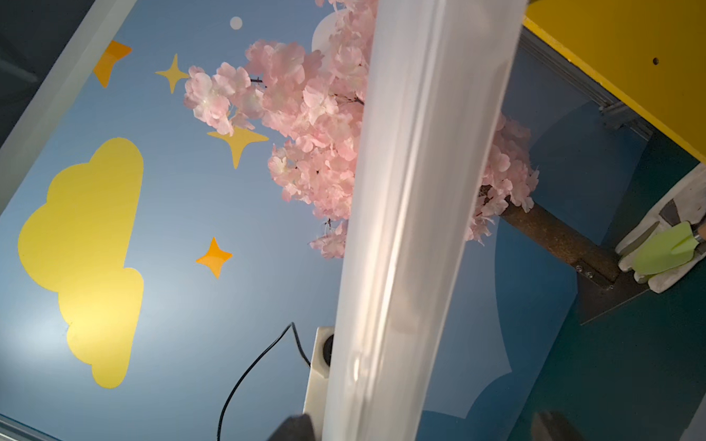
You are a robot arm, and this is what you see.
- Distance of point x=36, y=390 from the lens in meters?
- 0.698 metres
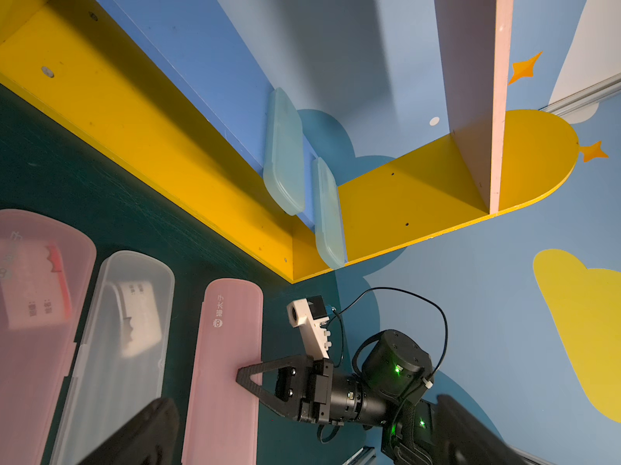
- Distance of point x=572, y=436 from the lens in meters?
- 0.537 metres
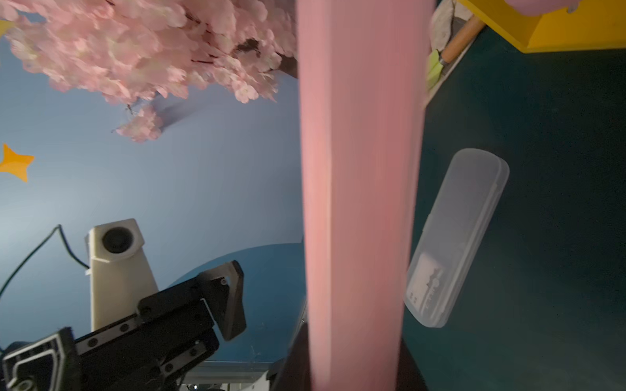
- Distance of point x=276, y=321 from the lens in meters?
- 0.724 metres
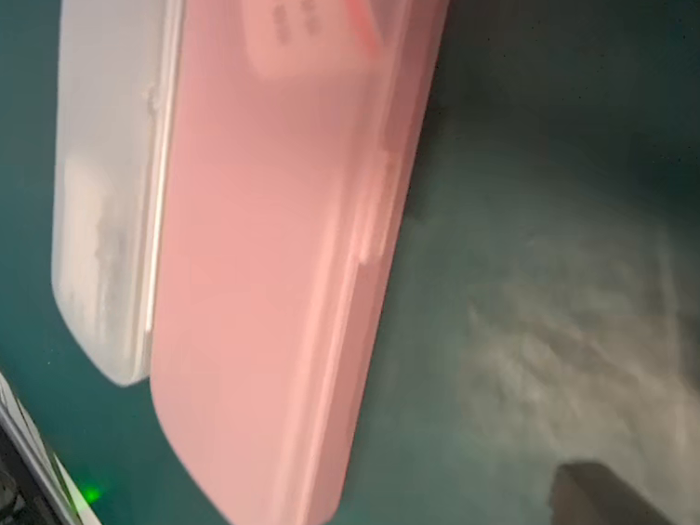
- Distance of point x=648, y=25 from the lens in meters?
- 0.110 metres
